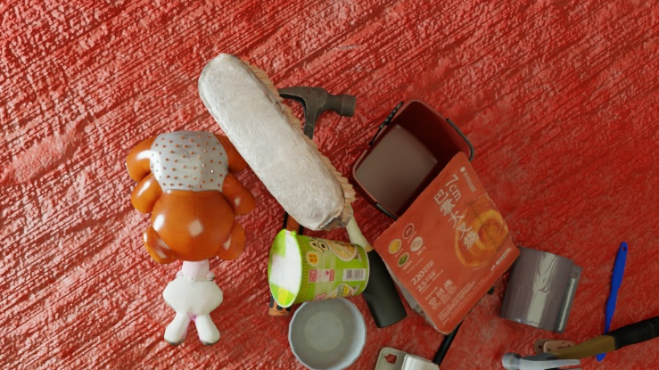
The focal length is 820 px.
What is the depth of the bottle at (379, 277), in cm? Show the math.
Edges: (349, 221), (397, 323)
True size across the view ≈ 15.5 cm
Size in the image = √((397 - 349)² + (323 - 221)²) = 113 px
Distance = focal length · true size / size in the image = 820 · 15.5 / 113 = 112.5 cm
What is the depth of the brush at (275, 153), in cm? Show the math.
Edges: (213, 58), (343, 227)
True size across the view ≈ 27.2 cm
Size in the image = √((343 - 213)² + (227 - 58)²) = 213 px
Distance = focal length · true size / size in the image = 820 · 27.2 / 213 = 104.7 cm
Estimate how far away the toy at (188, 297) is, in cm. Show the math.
Edges: (204, 260), (204, 344)
True size across the view ≈ 11.1 cm
Size in the image = 344 - 260 = 84 px
Distance = focal length · true size / size in the image = 820 · 11.1 / 84 = 108.4 cm
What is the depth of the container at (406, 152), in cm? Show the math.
Edges: (368, 199), (449, 119)
True size across the view ≈ 14.8 cm
Size in the image = √((449 - 368)² + (199 - 119)²) = 114 px
Distance = focal length · true size / size in the image = 820 · 14.8 / 114 = 106.5 cm
